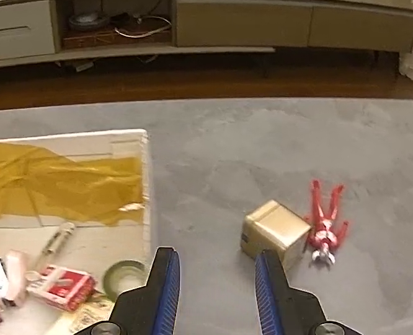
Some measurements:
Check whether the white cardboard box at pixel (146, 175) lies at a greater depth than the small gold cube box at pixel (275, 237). No
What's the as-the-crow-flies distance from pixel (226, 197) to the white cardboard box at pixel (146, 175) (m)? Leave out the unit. 0.177
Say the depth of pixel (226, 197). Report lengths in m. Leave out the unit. 0.445
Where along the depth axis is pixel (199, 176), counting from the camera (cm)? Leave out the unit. 47.2
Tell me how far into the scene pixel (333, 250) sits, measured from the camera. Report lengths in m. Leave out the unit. 0.385
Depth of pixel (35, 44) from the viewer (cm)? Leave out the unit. 141.2
